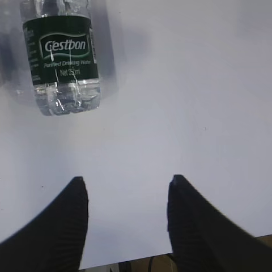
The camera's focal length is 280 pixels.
* **the spot at x=136, y=228 distance to camera:** 33.0 cm
* **depth reading for the spot at x=140, y=21:** 28.5 cm
* **the spot at x=265, y=211 z distance from camera:** 33.7 cm
* **the spot at x=28, y=53 depth (from camera):** 24.1 cm
* **dist the spot at x=252, y=110 to the spot at x=195, y=249:** 26.3 cm
* **camera-nearest of the spot at x=195, y=249 and the spot at x=252, y=110:** The spot at x=195, y=249
* **distance from camera to the spot at x=30, y=90:** 29.1 cm
* **true distance the spot at x=265, y=211 to the spot at x=28, y=53:** 30.9 cm
